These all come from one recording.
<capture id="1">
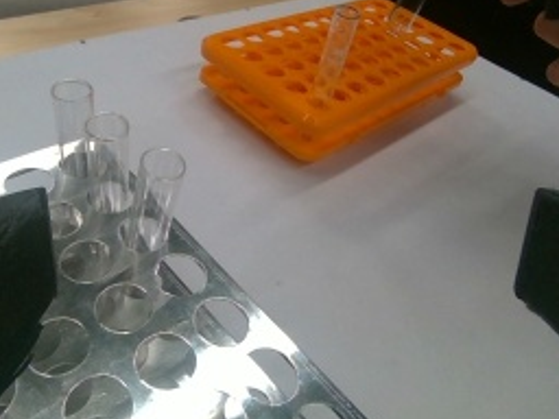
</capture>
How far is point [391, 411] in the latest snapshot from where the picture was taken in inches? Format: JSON {"answer_in": 9.2}
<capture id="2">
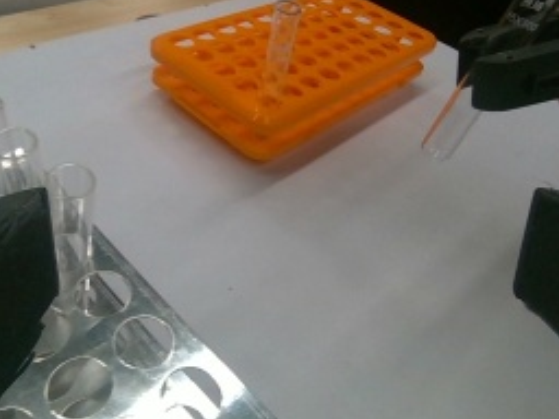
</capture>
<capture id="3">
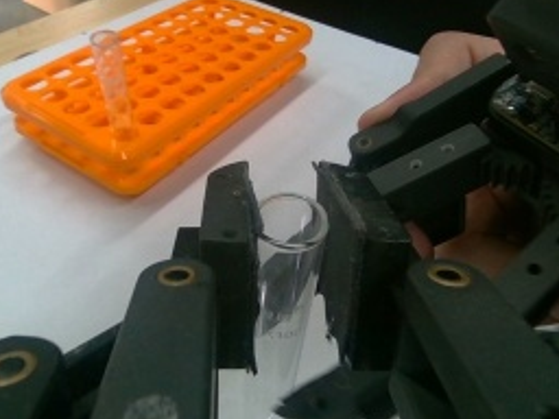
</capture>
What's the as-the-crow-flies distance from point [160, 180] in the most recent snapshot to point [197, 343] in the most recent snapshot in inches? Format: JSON {"answer_in": 10.6}
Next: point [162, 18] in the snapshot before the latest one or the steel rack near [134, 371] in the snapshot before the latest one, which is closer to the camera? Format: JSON {"answer": "steel rack near [134, 371] in the snapshot before the latest one"}
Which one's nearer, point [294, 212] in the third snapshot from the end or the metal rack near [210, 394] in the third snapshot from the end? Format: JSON {"answer": "metal rack near [210, 394] in the third snapshot from the end"}
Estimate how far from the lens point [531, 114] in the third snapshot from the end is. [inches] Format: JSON {"answer_in": 19.2}
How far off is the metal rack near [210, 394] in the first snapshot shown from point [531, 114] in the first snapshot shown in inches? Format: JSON {"answer_in": 18.2}
